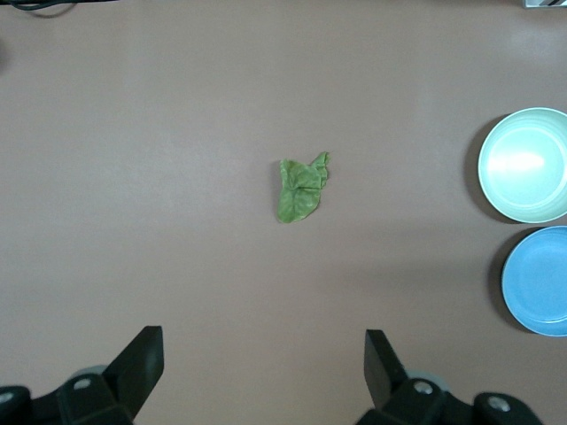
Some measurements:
Operator: How far off is the lettuce at (301, 188) from whoever took this picture? Tell me briefly.
Robot: 23.8 inches or so.
Operator: what's the real distance the lettuce at (301, 188) to the blue plate at (540, 279)
Tell me briefly.
Robot: Around 18.0 inches.
Operator: distance between pixel (249, 404) and the mint plate at (529, 164)? Tell me briefly.
Robot: roughly 26.3 inches
Operator: So is the blue plate at (540, 279) further from the camera than 10 inches, would you say?
Robot: yep
Operator: What's the length of the vector from pixel (369, 105) to pixel (368, 69)? Tell me briefly.
Robot: About 2.5 inches apart.
Operator: Taking 40 inches as the threshold, is the mint plate at (529, 164) beyond it from the camera?
Robot: nope
Operator: In three-dimensional space, how far apart are pixel (483, 179) and pixel (538, 88)? Tell me briefly.
Robot: approx 7.5 inches
Operator: Please give distance of pixel (222, 397) from pixel (359, 359). Tell me briefly.
Robot: Straight line: 10.4 inches.
